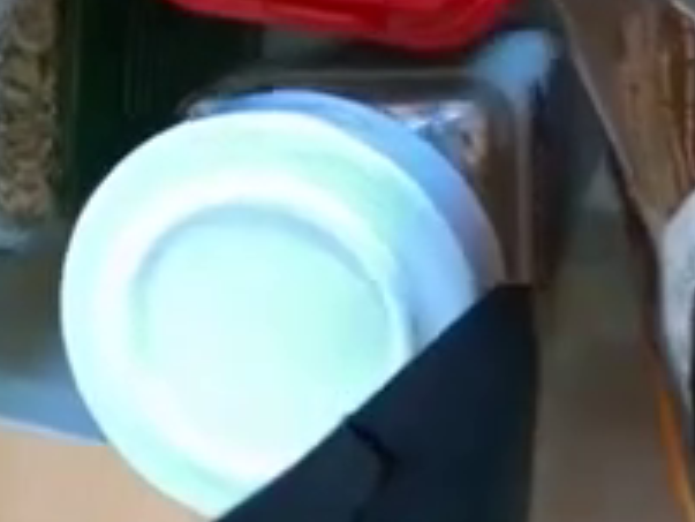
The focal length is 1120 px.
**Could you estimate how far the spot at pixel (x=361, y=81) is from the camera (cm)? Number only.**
12.6

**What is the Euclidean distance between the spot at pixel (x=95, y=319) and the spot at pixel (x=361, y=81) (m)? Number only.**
0.038

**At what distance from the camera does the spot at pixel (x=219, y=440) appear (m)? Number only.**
0.116

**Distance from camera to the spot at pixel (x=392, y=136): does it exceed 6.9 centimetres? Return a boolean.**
true

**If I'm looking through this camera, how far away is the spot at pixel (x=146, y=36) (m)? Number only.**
0.155

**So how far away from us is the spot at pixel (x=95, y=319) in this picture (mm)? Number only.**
114

